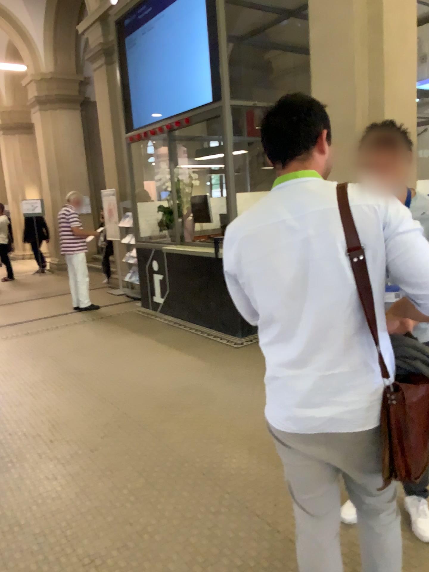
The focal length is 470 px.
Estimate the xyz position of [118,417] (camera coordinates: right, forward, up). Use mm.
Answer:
(-713, 3457, -982)

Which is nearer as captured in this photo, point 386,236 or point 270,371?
point 386,236

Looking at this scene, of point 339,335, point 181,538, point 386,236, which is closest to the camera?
point 386,236

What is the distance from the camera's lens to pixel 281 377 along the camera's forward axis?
136cm

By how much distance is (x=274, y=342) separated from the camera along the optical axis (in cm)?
137

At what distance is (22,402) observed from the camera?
3.83 m

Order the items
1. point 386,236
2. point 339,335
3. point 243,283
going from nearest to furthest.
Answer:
1. point 386,236
2. point 339,335
3. point 243,283

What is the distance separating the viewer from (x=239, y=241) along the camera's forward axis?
1.35 m

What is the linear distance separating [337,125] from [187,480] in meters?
3.49

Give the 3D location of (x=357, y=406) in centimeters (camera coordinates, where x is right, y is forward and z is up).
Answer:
(40, 131, -34)

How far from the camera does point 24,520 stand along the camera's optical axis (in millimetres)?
2379

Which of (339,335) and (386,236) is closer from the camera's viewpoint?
(386,236)

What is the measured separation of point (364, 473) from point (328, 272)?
0.69 m

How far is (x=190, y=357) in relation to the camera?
4684mm

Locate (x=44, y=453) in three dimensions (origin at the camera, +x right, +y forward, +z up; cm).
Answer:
(-110, 303, -109)

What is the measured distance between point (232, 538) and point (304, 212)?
164cm

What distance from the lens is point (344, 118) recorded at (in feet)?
14.8

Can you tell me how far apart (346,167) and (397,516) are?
357 centimetres

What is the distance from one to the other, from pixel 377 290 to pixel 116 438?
245 centimetres

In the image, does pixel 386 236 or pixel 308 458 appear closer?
pixel 386 236

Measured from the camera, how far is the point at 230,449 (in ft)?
9.59

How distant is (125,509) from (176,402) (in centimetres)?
129

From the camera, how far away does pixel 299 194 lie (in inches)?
50.0
